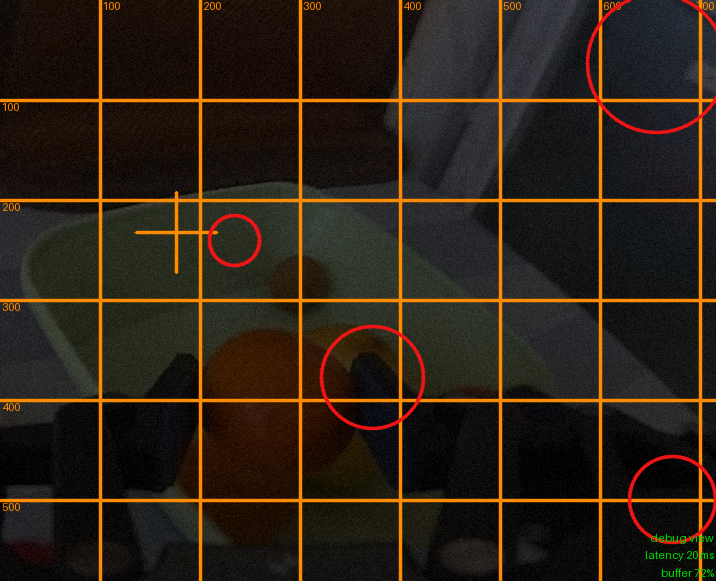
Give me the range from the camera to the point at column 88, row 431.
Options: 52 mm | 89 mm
89 mm
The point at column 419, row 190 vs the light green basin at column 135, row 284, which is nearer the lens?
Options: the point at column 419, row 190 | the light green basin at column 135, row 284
the light green basin at column 135, row 284
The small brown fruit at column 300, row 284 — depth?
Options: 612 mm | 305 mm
305 mm
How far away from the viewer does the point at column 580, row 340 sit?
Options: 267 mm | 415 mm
415 mm
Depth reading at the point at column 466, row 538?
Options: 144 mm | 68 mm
68 mm
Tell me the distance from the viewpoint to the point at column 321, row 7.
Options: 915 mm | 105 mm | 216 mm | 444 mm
444 mm
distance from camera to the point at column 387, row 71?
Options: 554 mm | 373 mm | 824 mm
554 mm
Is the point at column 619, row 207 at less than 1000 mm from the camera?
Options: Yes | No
Yes
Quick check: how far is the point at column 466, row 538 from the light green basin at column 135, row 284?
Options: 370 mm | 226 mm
226 mm
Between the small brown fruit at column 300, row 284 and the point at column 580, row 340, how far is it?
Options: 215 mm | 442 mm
215 mm
